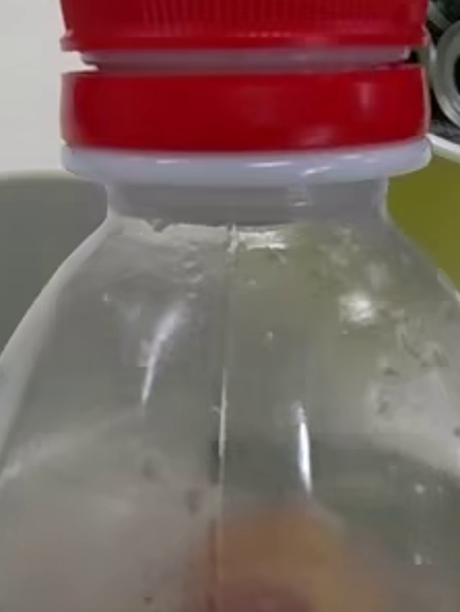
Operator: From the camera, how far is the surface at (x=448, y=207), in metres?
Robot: 0.340 metres.
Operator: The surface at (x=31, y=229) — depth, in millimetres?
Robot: 308 millimetres.
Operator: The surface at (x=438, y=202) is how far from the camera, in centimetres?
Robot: 34.0 centimetres.
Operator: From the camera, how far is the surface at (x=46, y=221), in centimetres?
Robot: 30.8 centimetres.
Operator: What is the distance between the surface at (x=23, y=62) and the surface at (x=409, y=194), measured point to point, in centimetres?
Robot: 33.9 centimetres.
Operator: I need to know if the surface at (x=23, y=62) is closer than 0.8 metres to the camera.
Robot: Yes.
